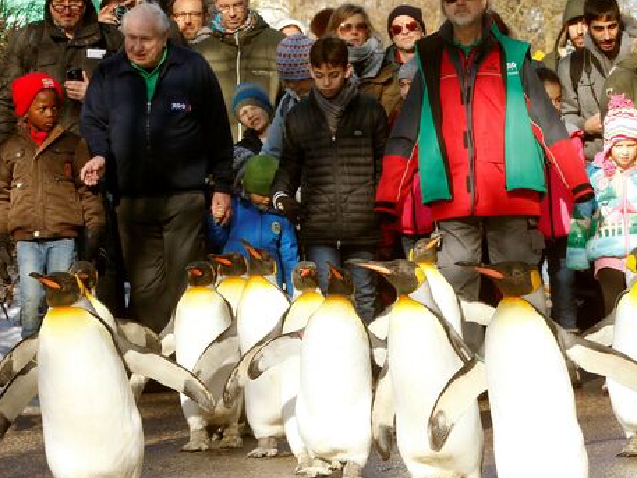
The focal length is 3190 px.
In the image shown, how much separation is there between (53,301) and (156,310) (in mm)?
6955

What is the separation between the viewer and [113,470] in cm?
1176

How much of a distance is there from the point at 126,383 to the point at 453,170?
4.18 meters

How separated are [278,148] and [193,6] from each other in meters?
2.34

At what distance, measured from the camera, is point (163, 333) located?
16.0 m

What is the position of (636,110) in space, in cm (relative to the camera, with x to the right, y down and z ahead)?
(191, -77, 1913)

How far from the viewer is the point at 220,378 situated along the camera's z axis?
583 inches

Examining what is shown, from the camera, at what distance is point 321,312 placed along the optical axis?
12.9 metres

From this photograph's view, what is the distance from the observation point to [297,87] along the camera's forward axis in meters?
20.7

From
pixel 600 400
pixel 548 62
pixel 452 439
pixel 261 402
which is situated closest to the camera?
pixel 452 439

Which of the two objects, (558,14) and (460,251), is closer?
(460,251)

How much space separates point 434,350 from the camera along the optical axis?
11.9 m

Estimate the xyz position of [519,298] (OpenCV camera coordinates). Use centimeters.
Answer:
(68, 20, 1074)

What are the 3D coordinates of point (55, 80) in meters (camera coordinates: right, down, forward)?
(-1.60, -0.97, 19.39)

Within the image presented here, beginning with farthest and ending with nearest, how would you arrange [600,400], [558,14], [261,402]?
[558,14] > [600,400] > [261,402]

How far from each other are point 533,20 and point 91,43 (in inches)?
2082

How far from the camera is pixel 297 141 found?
1872cm

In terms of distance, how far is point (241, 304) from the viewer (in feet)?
49.6

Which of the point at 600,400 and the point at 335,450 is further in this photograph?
the point at 600,400

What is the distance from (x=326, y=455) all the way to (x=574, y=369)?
6.52 feet

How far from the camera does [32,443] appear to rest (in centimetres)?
1587

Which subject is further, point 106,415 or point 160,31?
point 160,31

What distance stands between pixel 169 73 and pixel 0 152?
1.09 metres
